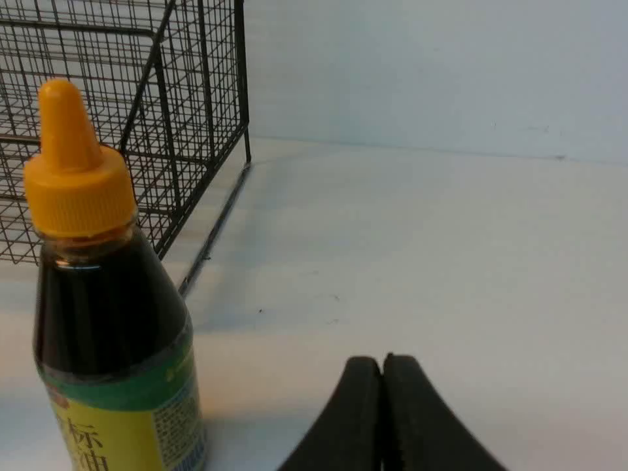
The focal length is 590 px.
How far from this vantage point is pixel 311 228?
454mm

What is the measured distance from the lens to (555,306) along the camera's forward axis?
14.62 inches

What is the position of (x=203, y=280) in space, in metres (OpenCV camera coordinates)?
(-0.073, 0.030, 0.400)

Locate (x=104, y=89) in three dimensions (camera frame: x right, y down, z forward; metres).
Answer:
(-0.205, -0.143, 0.610)

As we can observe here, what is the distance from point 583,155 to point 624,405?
31.3cm

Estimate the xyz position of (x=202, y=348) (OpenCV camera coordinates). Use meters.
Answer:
(-0.064, 0.065, 0.346)

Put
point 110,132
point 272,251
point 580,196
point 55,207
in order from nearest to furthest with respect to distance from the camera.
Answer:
point 55,207, point 272,251, point 580,196, point 110,132

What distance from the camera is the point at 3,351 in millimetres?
346

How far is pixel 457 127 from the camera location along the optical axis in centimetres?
56.3

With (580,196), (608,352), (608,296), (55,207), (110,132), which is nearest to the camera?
(55,207)

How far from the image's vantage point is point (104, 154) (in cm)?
19.2

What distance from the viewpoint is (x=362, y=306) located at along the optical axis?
14.75 inches

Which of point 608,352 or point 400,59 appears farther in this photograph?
point 400,59

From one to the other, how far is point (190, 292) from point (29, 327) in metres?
0.09

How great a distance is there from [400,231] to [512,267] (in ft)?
0.29

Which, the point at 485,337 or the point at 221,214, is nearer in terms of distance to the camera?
the point at 485,337

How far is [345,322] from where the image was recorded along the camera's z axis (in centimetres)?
36.3

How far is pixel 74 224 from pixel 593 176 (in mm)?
472

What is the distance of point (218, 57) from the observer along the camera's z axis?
51.2 cm

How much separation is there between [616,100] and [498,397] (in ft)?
1.13

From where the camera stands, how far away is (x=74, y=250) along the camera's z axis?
0.19 m

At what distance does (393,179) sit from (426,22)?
13.9 centimetres

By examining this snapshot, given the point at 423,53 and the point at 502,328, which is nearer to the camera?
the point at 502,328
